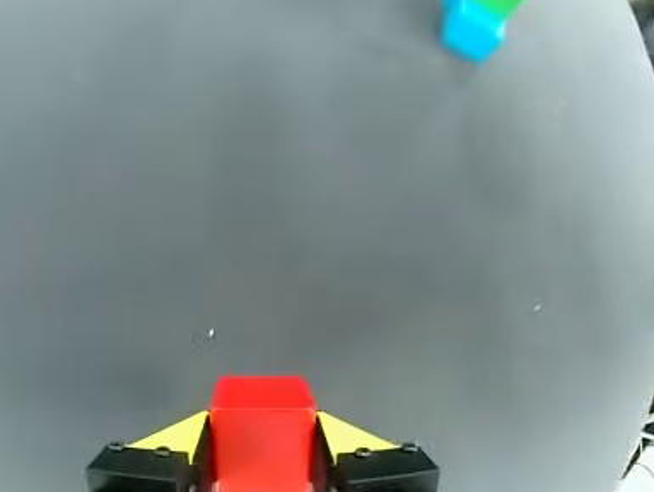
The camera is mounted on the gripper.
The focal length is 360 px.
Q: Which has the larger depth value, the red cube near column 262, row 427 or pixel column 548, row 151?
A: Pixel column 548, row 151 is the farther one.
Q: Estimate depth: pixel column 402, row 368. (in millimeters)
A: That's 174 millimeters.
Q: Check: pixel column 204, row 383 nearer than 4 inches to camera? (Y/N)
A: N
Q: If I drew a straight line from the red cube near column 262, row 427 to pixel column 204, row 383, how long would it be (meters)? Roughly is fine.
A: That's roughly 0.08 meters.
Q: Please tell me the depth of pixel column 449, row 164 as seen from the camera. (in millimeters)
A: 188 millimeters.
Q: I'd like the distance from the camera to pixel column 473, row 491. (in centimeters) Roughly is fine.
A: Roughly 18 centimeters.
